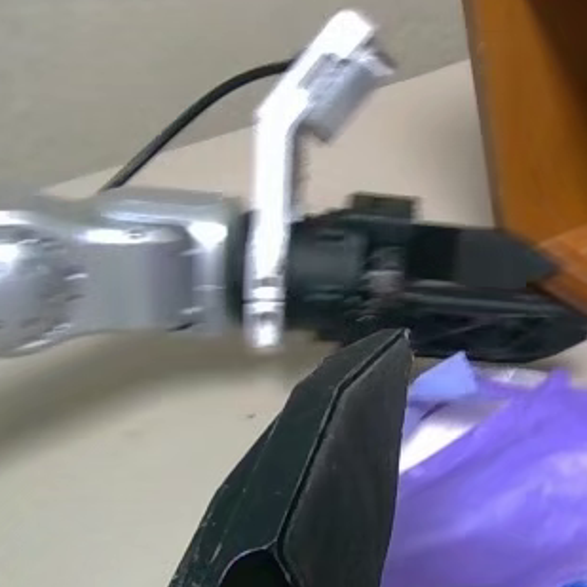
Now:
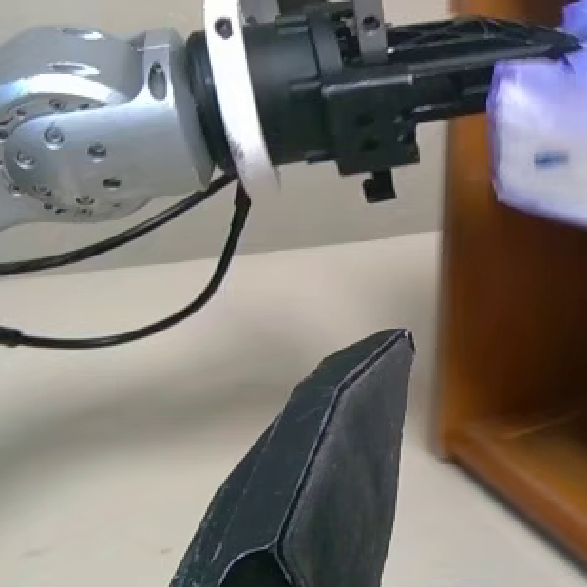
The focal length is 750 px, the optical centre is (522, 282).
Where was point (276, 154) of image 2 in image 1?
moved
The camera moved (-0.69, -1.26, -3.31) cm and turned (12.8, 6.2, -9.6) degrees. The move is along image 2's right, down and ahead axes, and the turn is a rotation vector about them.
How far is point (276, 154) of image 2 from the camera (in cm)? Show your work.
Same point in image 1: it moved, so can't triangulate
Depth ≈ 25.7 cm
